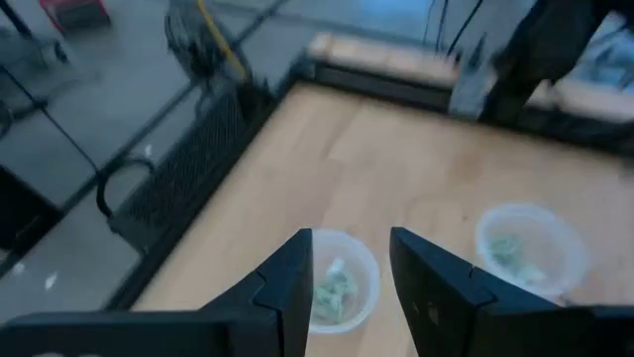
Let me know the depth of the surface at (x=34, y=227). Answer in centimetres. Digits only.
138.3
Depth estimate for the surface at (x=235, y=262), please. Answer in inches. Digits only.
15.6
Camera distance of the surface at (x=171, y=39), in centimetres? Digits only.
158.7
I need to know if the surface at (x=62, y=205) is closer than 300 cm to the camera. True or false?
true
